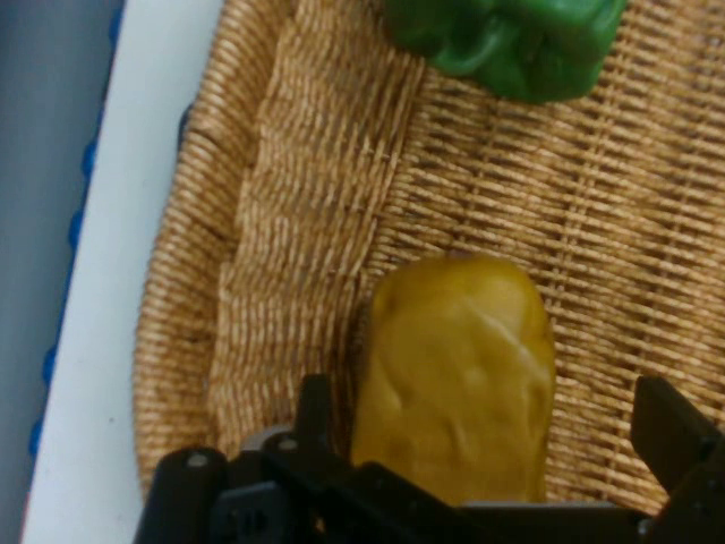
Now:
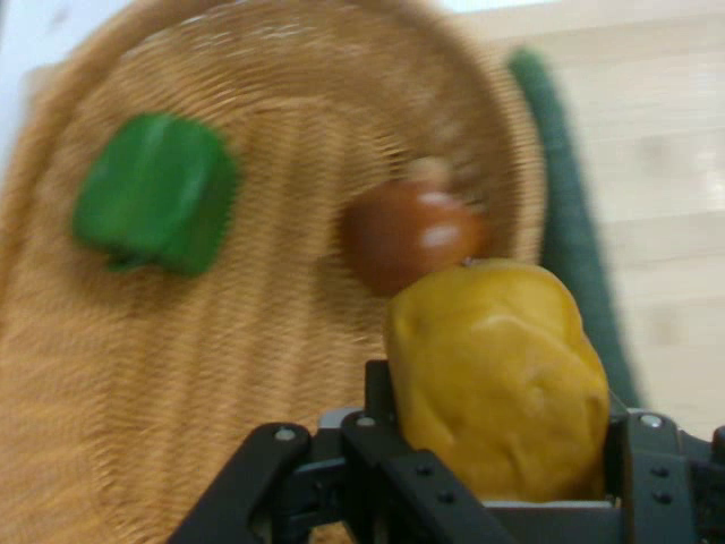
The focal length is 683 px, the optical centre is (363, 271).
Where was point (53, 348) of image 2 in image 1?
[305, 202]
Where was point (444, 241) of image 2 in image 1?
out of view
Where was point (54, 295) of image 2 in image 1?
[317, 109]
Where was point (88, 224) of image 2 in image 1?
out of view
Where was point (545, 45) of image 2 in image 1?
out of view
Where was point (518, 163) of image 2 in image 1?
out of view
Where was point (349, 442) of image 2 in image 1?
on the gripper
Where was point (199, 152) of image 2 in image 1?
out of view
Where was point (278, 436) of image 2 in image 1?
on the gripper
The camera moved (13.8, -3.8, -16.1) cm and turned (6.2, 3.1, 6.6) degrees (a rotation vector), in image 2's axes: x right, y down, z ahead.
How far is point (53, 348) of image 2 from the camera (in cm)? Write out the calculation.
Match in image 1: (305, 202)
Lens distortion: small
Without the rotation = (305, 202) rotated by (-6.2, -3.1, -6.6) degrees = (265, 285)
Shift in x = 265 - 53 = 212 px
Pixels from centre = 265 - 363 = -98 px
Depth = (focal length * move right - pixels from centre * move ahead) / shift = (683 * 13.8 - (-98) * (-16.1)) / 212 = (9425.4 - 1577.8) / 212 = 7847.6 / 212 = 37.0 cm
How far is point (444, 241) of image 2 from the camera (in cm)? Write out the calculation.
Match in image 1: out of view, so can't triangulate
Depth by eye ≈ 32.8 cm
